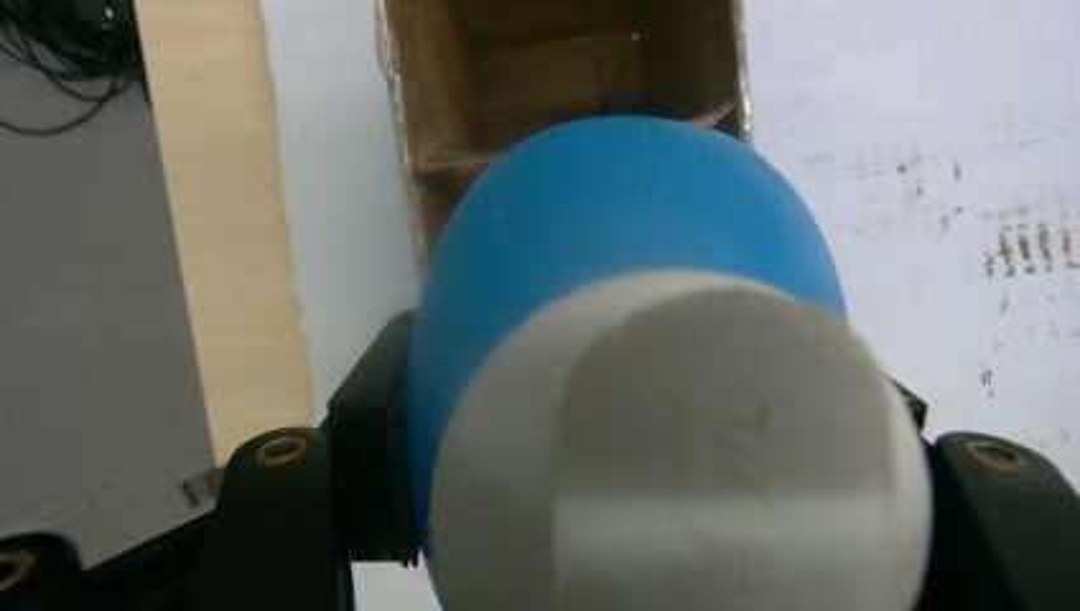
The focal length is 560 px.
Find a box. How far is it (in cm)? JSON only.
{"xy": [505, 70], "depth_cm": 32.5}
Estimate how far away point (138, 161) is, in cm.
102.3
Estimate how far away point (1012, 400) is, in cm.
33.3
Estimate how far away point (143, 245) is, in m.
1.037
